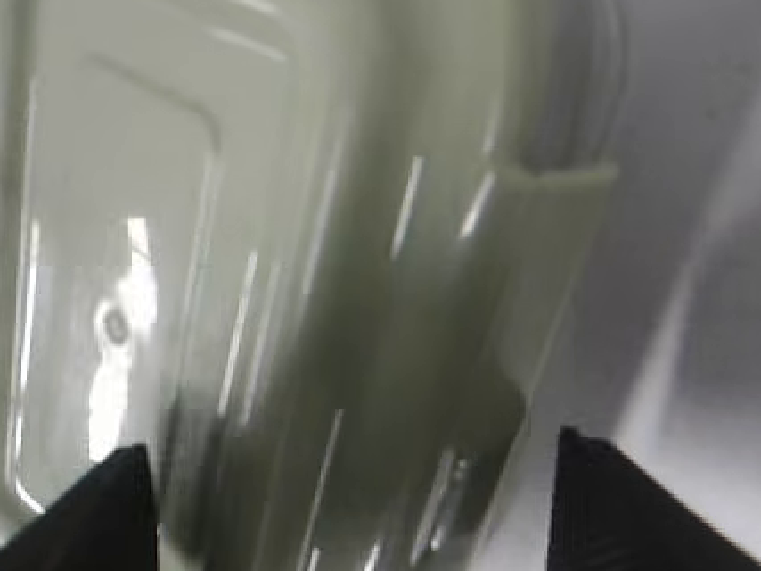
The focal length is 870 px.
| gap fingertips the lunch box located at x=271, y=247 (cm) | 4 |
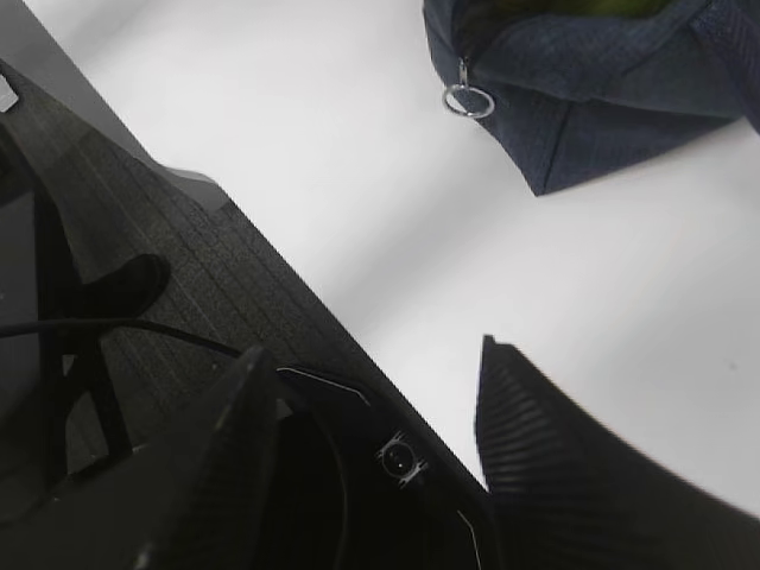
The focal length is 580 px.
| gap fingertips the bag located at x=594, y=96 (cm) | 21 |
